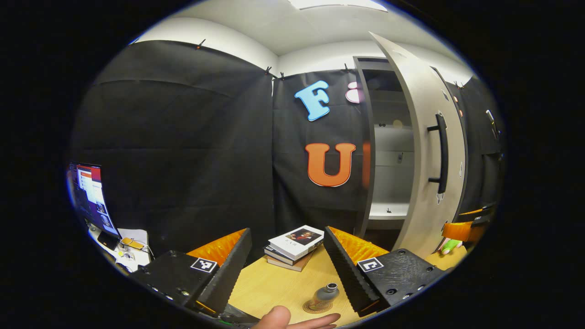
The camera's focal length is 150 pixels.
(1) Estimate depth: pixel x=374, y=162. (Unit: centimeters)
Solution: 35.7 cm
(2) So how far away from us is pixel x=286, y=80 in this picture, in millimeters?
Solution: 1031 mm
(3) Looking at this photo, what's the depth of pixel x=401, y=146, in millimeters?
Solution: 534 mm
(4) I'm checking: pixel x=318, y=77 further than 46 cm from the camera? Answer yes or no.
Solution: yes
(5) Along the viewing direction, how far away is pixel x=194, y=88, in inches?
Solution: 21.6 in
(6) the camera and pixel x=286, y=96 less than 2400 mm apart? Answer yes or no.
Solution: yes
